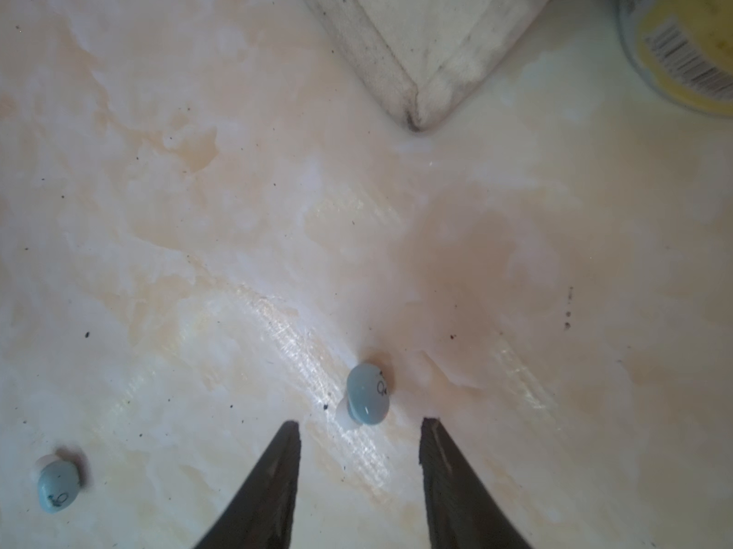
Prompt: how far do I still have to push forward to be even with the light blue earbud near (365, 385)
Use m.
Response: 0.022m.

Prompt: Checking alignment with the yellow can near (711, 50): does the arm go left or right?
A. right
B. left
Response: A.

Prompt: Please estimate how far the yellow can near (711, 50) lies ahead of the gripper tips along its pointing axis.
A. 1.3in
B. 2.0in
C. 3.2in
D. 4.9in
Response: A.

